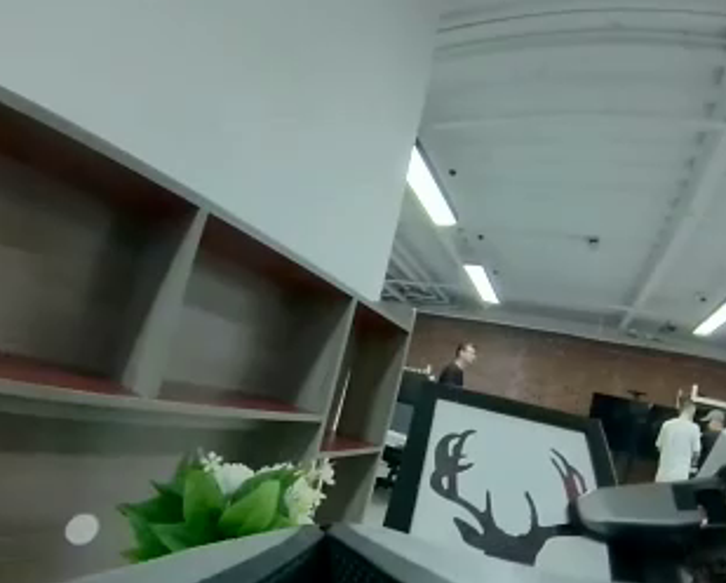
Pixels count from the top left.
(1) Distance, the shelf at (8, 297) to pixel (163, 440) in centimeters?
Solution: 28.5 cm.
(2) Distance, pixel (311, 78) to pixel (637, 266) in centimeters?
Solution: 396.2 cm.
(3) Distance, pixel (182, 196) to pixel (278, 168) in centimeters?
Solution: 30.9 cm.
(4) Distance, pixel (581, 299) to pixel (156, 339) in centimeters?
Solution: 520.5 cm.
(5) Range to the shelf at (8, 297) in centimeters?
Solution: 27.3 cm.
